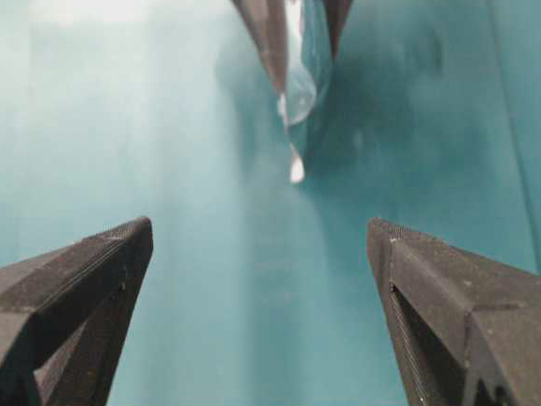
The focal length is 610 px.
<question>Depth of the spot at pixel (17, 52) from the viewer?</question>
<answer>43.6 cm</answer>
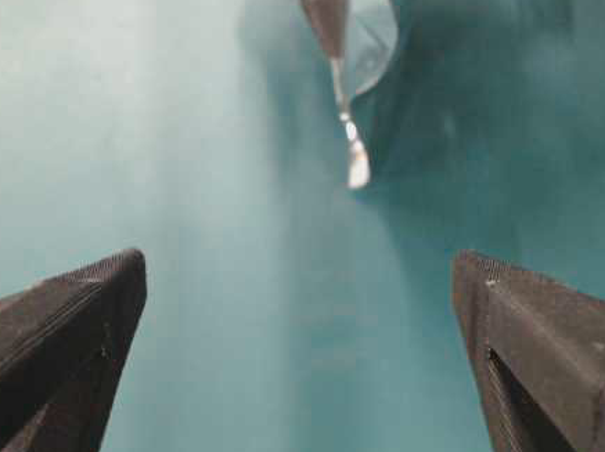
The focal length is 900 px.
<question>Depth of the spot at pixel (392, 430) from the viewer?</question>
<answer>36.6 cm</answer>
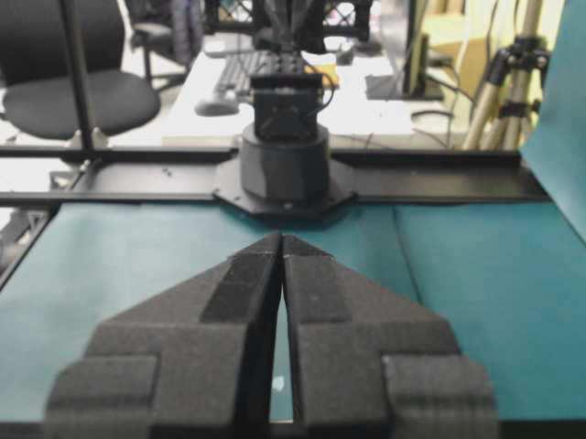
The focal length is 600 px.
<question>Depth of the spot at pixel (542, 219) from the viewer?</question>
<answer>63.9 cm</answer>
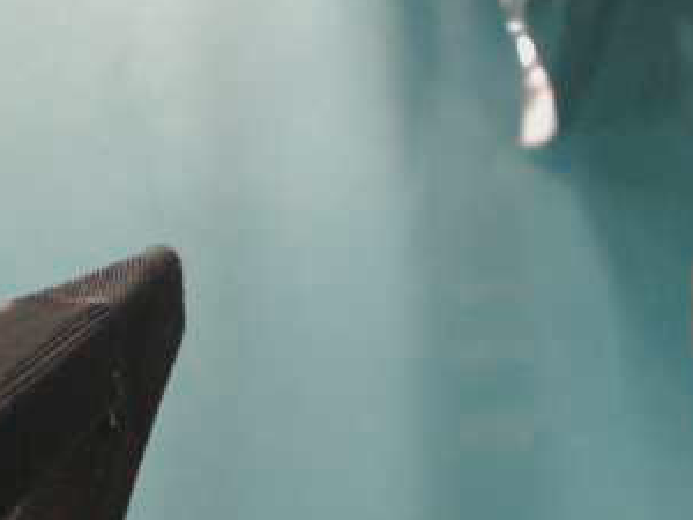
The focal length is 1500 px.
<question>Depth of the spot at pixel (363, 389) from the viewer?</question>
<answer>38.4 cm</answer>
